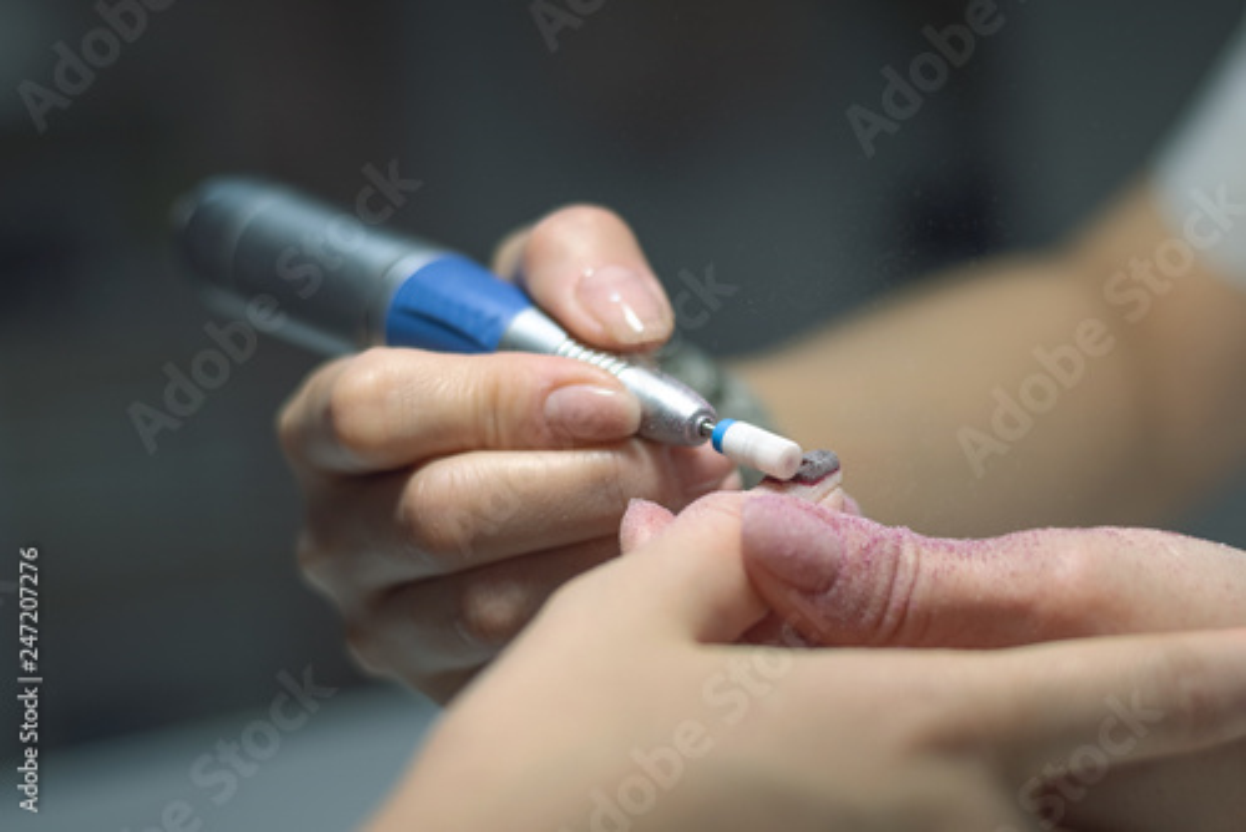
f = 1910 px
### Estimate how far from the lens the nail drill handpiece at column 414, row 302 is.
37.4 cm

